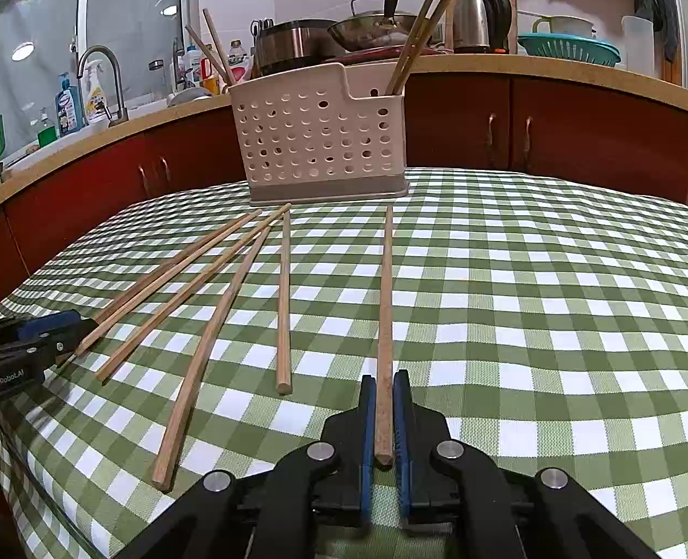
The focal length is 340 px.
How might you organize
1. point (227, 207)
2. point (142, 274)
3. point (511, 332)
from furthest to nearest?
point (227, 207), point (142, 274), point (511, 332)

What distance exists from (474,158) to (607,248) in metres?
0.471

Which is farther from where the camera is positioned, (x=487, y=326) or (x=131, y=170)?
(x=131, y=170)

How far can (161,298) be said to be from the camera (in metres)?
0.228

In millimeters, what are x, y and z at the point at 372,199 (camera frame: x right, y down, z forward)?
(29, -83, 342)

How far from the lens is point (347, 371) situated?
0.467 ft

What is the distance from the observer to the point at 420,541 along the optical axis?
76 mm

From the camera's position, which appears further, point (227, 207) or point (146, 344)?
point (227, 207)

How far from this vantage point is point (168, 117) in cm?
70.8

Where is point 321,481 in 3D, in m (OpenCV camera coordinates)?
(-0.006, 0.046, 0.068)

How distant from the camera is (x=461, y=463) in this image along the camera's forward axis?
6.5 cm

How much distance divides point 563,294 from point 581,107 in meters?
0.495

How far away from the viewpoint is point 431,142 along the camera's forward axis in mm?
659

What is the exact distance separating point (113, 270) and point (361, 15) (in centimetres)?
90.4

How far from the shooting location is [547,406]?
0.106m

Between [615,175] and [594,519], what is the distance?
63.6 cm

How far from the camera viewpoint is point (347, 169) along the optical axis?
33.6 centimetres

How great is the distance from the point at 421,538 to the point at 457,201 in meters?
0.297

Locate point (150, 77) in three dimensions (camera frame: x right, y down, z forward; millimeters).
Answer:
(-898, -914, 1125)

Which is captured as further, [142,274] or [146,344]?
[142,274]

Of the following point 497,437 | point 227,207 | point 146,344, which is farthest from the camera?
point 227,207

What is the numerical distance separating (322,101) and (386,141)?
3.01 inches

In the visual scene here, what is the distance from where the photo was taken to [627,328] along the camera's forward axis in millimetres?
131
